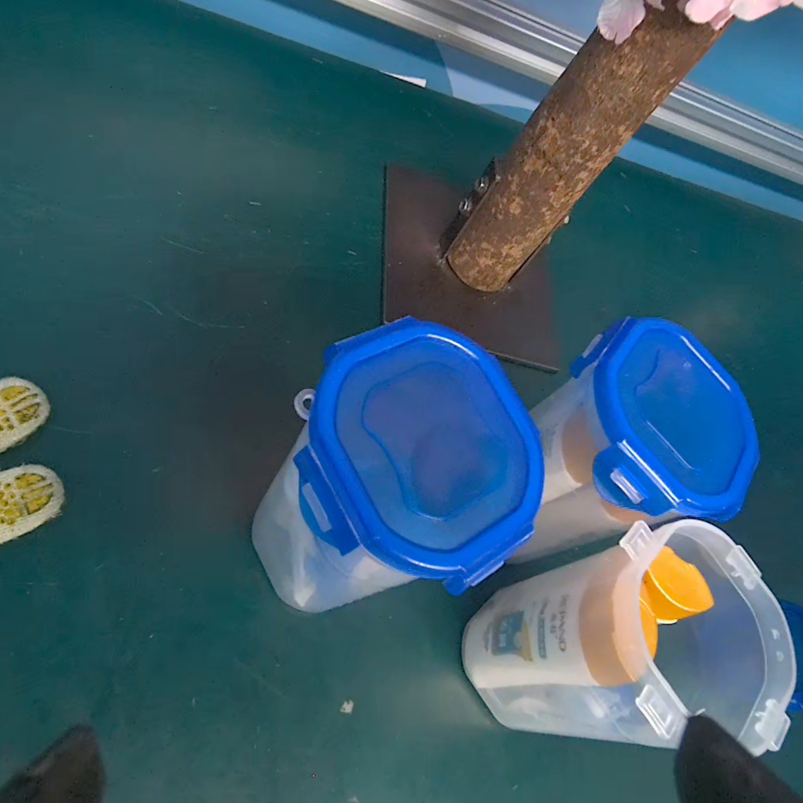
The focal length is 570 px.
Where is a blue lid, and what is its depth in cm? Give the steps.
Location: (418, 463)
Opposite edges: (393, 567), (460, 335)
Span in pixels = sqrt((460 - 393)^2 + (567 - 335)^2) = 241 px
Real span ≈ 8.2 cm
Distance from the camera = focal length * real span / span in pixels = 570 * 8.2 / 241 = 19.4 cm
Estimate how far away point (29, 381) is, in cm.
28.4
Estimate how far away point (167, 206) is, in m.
0.349
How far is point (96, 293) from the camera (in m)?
0.312
